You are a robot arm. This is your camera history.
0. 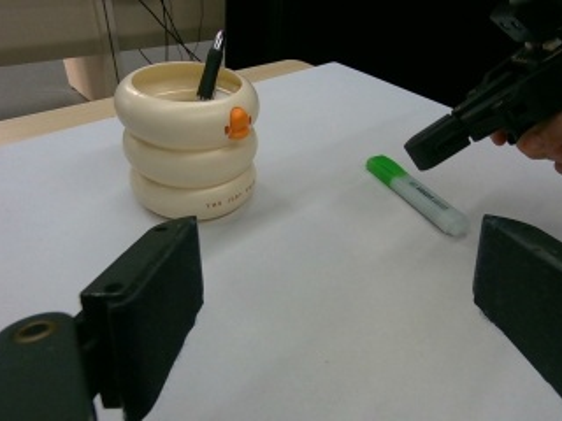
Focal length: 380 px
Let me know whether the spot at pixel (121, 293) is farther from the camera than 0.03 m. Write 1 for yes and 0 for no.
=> 1
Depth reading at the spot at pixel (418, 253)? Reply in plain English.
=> It's 0.302 m away.
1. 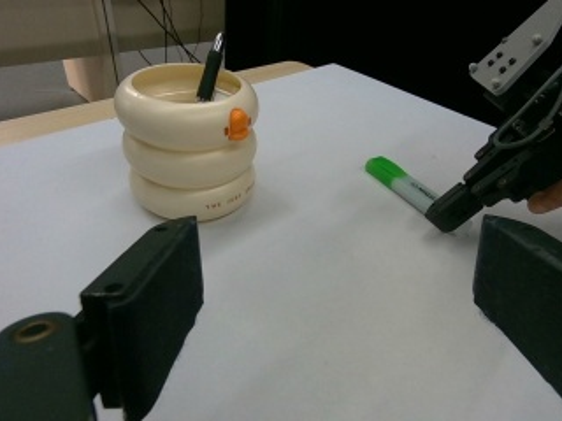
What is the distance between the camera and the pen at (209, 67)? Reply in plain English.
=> The pen at (209, 67) sits about 0.289 m away.
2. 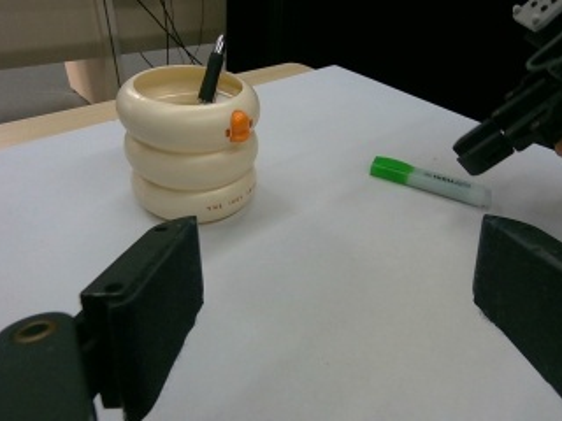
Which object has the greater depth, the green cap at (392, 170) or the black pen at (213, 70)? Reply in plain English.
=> That would be the green cap.
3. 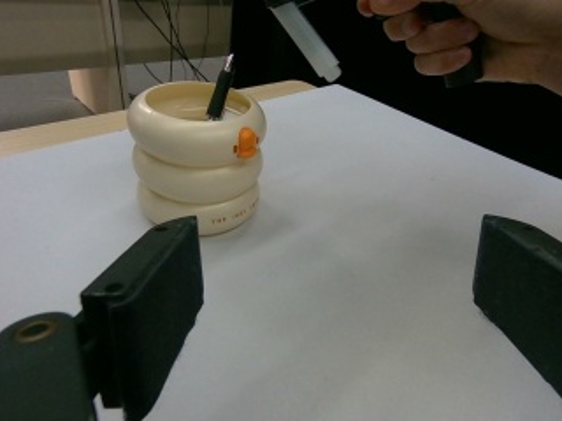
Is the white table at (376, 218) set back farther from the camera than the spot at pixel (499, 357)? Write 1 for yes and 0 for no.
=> 1
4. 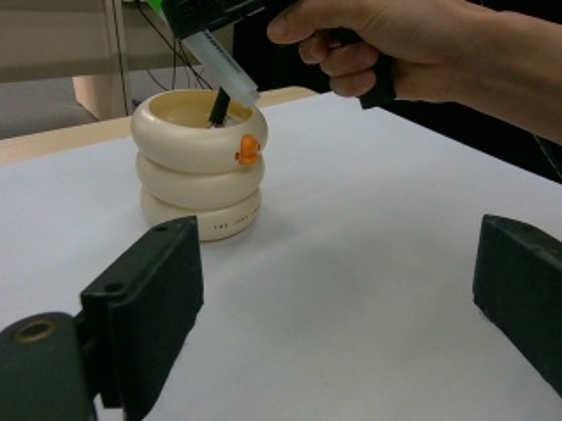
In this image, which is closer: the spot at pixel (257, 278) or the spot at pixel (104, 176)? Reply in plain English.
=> Should be the spot at pixel (257, 278).
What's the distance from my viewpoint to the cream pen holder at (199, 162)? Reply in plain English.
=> 0.272 m or so.
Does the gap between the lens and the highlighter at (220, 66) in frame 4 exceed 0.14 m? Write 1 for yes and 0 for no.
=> 1
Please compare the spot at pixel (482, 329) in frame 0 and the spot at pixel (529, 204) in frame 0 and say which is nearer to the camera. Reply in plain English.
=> That's the spot at pixel (482, 329) in frame 0.
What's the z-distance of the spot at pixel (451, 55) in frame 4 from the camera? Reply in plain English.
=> Estimated at 0.211 m.
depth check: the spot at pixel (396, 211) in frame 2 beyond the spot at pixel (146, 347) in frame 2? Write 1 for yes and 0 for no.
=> 1
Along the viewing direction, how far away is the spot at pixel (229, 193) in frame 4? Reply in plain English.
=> That's 0.294 m.
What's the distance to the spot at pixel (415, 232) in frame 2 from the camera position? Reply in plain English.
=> I'd estimate 0.325 m.
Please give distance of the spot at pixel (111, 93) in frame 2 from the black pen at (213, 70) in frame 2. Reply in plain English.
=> Somewhere around 1.656 m.
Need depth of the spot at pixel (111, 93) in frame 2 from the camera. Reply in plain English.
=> Somewhere near 1.737 m.
